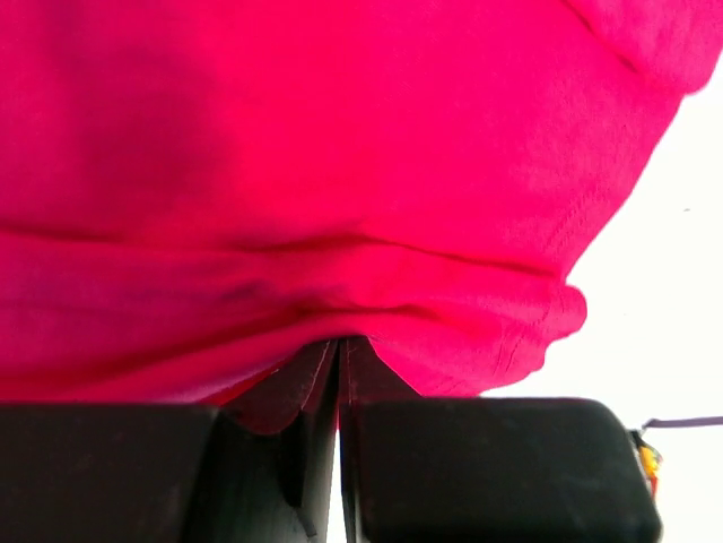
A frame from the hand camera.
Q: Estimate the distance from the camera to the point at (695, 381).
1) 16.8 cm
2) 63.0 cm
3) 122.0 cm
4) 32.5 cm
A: 4
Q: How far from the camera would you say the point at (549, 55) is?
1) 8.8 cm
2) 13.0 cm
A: 2
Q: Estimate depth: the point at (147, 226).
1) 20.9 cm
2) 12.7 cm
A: 2
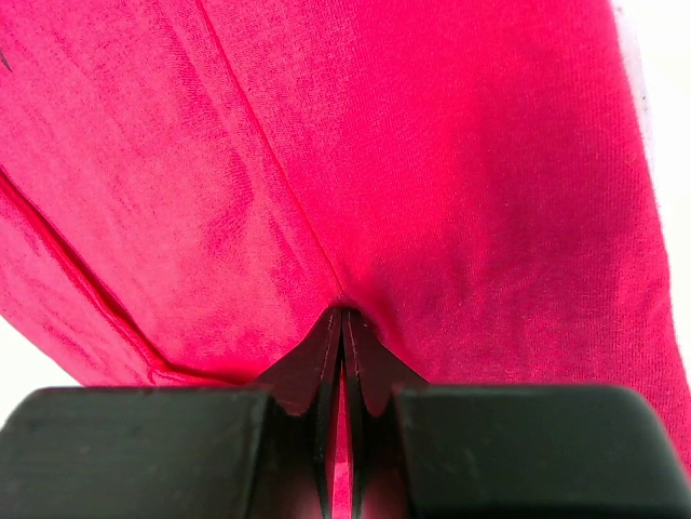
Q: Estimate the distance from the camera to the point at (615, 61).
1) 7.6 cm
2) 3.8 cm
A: 1
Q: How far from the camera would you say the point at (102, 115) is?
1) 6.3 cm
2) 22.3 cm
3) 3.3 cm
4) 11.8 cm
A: 4
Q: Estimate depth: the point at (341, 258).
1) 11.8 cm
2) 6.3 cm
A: 1
